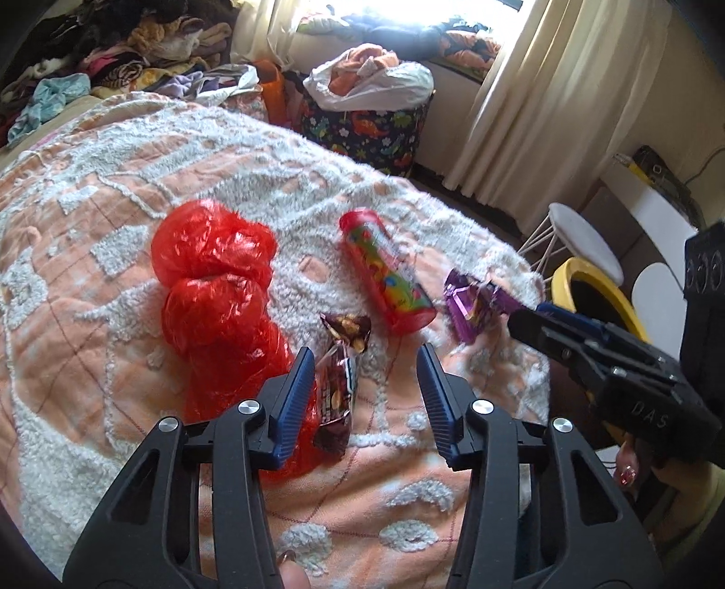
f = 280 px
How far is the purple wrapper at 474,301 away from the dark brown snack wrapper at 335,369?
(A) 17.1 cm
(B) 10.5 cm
(B) 10.5 cm
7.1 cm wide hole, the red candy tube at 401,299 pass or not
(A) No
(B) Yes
(B) Yes
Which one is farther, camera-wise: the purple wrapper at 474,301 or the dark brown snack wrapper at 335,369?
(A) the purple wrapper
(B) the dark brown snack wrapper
(A) the purple wrapper
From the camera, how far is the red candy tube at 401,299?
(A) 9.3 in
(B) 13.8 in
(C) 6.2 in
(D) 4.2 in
(C) 6.2 in
